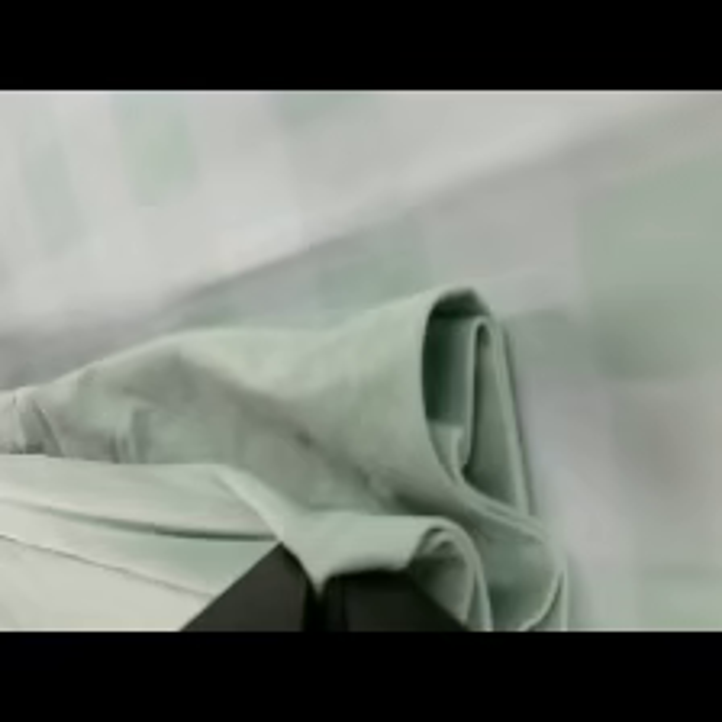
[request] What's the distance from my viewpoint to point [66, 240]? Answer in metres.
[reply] The depth of point [66, 240] is 0.313 metres.
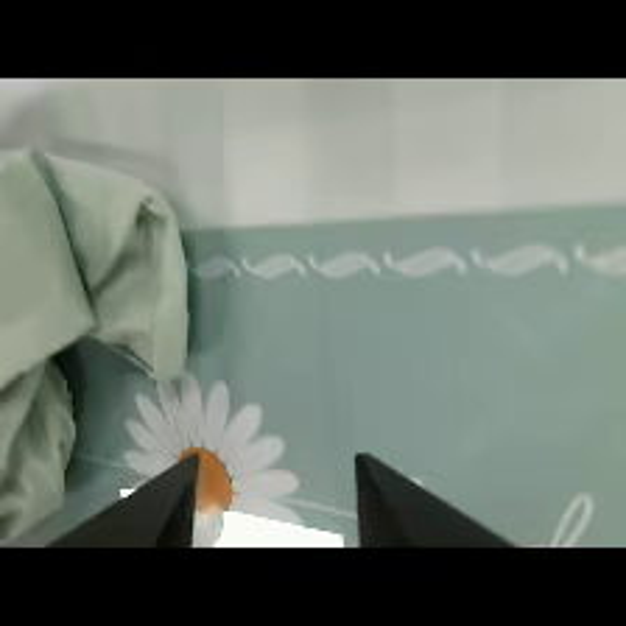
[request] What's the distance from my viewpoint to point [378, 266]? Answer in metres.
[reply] The depth of point [378, 266] is 0.266 metres.
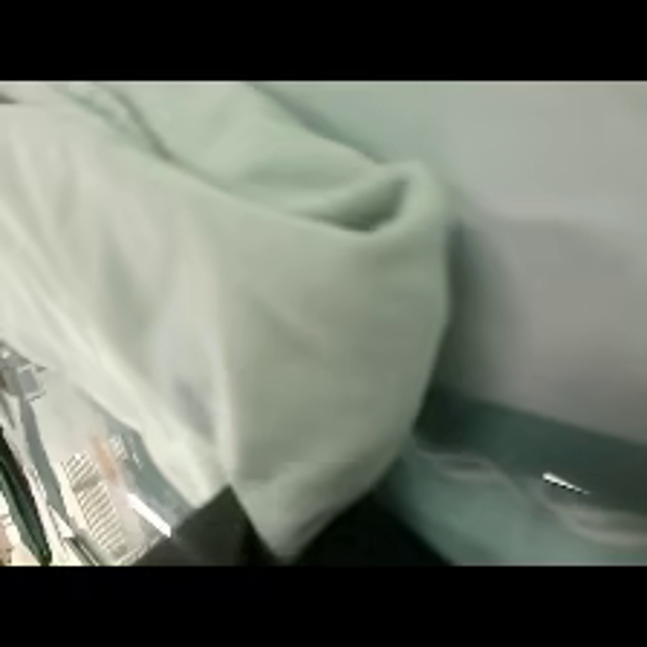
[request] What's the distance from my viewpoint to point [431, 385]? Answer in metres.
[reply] The depth of point [431, 385] is 0.147 metres.
